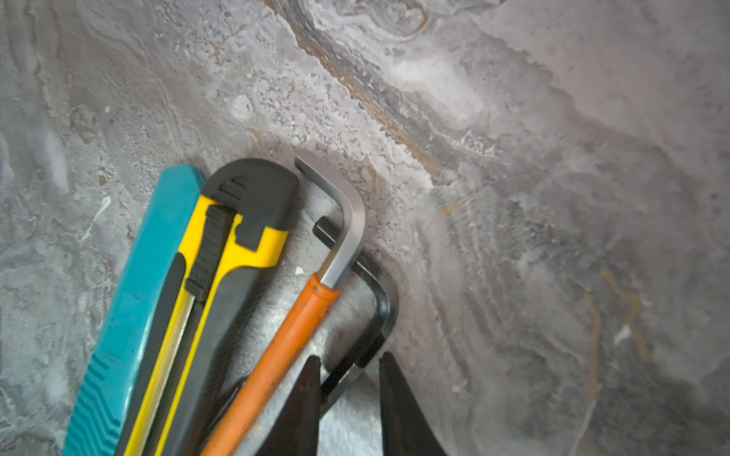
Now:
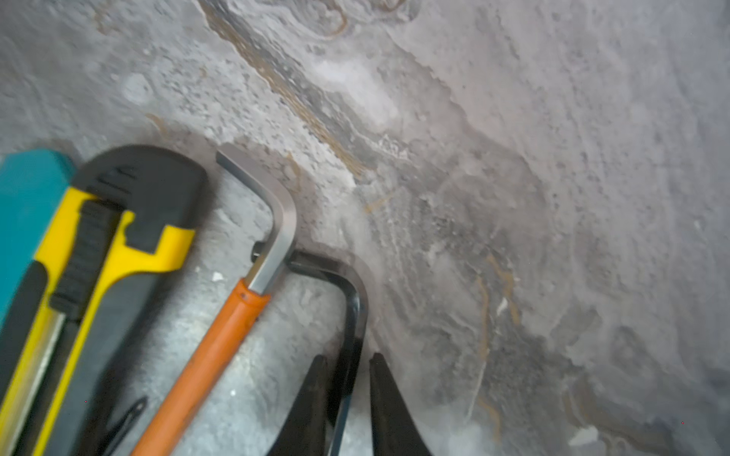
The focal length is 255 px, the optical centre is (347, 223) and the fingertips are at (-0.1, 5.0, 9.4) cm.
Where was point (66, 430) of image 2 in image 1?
[192, 391]
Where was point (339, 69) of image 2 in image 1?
[418, 68]
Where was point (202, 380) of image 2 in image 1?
[281, 361]
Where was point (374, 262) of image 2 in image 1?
[452, 268]
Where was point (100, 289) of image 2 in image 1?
[218, 279]
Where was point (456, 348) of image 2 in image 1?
[554, 376]
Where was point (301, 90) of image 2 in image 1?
[379, 93]
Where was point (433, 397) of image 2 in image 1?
[521, 428]
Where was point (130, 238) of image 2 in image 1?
[239, 237]
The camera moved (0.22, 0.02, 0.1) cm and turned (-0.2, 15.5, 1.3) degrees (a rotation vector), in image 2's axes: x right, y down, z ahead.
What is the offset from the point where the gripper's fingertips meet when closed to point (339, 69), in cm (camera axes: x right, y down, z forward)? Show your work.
Match in image 1: (418, 68)
Lens distortion: small
Corrected for the turn = (418, 68) rotated by (0.2, -15.5, -1.3) degrees = (344, 71)
Disparity in x = 344 - 339 = 5 px, too small to triangulate
Depth ~ 9.7 cm
Right of the camera ~ -0.3 cm
Down from the camera ~ -5.5 cm
From the fingertips = (right, down, depth) - fingertips = (-0.3, -5.5, 9.7) - (-0.1, 5.0, 9.4) = (-0.2, -10.5, 0.3) cm
Is that point where the fingertips would close? no
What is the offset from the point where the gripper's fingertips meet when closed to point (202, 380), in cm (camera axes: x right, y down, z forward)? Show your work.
Match in image 1: (281, 361)
Lens distortion: small
Corrected for the turn = (281, 361) rotated by (0.2, -15.5, -1.3) degrees = (204, 378)
Disparity in x = 204 - 202 = 2 px, too small to triangulate
Depth ~ 8.7 cm
Right of the camera ~ -4.9 cm
Down from the camera ~ 5.1 cm
From the fingertips = (right, down, depth) - fingertips = (-4.9, 5.1, 8.7) - (-0.1, 5.0, 9.4) = (-4.8, 0.1, -0.7) cm
Is that point where the fingertips would close? maybe
